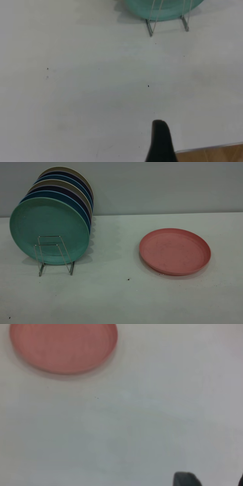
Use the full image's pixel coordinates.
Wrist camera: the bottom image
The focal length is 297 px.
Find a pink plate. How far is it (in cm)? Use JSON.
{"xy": [63, 335], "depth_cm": 57.8}
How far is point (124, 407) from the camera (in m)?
0.512
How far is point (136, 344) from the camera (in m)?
0.591
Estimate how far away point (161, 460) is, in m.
0.466
